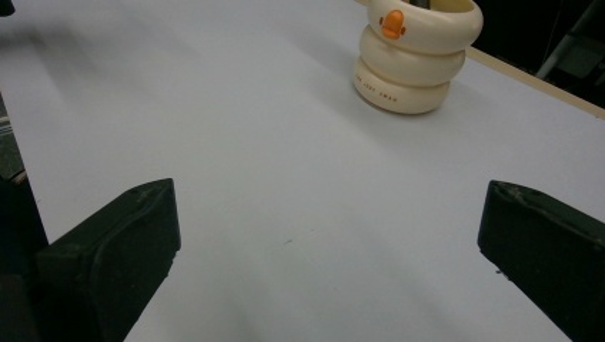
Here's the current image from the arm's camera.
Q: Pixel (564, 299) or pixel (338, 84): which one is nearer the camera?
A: pixel (564, 299)
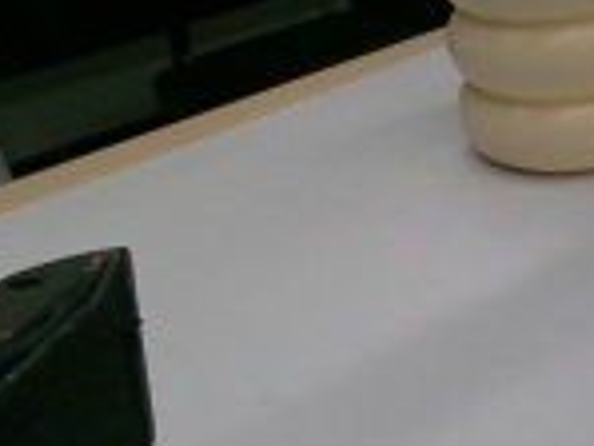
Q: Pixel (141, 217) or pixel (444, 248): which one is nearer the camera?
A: pixel (444, 248)
